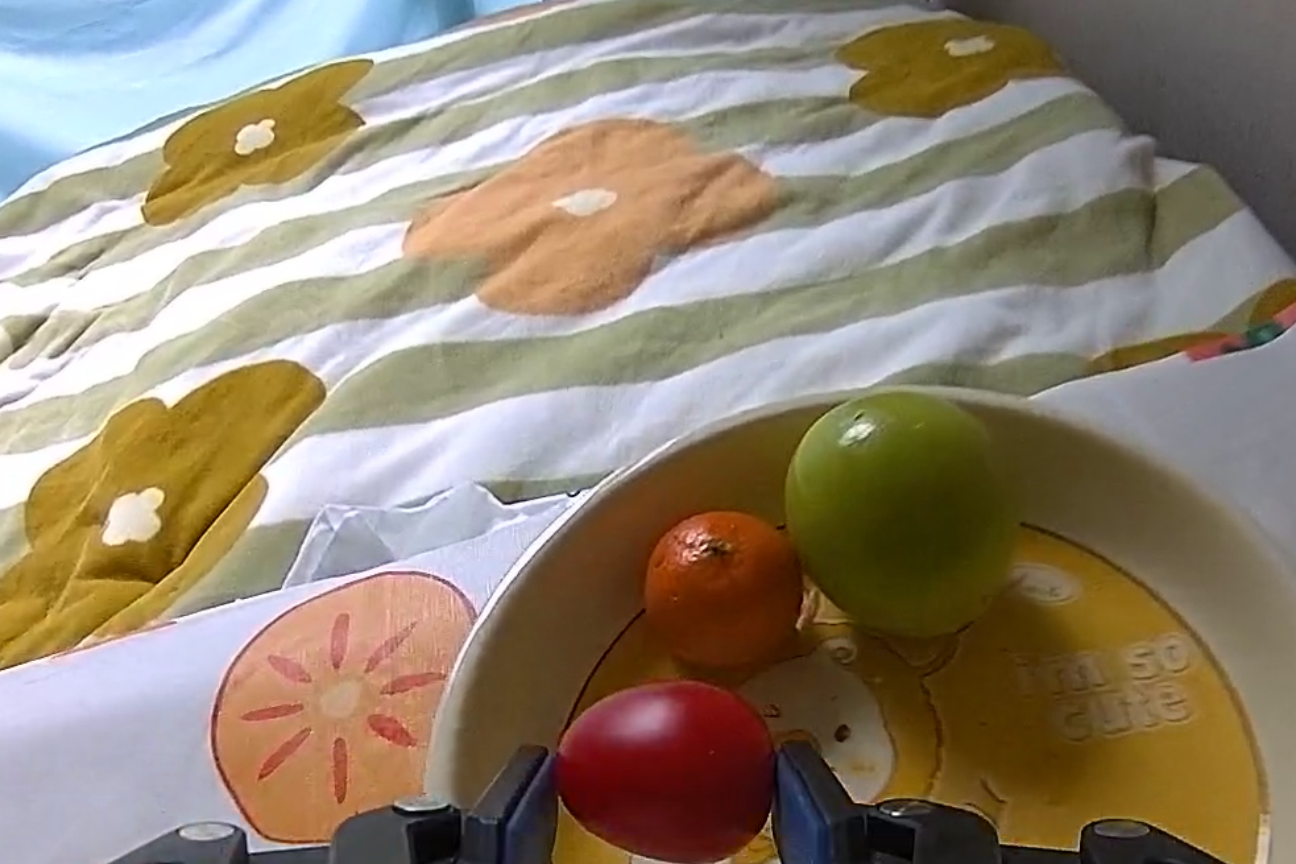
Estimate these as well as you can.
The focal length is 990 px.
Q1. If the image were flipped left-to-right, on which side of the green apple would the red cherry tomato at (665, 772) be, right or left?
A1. right

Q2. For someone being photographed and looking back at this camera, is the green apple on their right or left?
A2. left

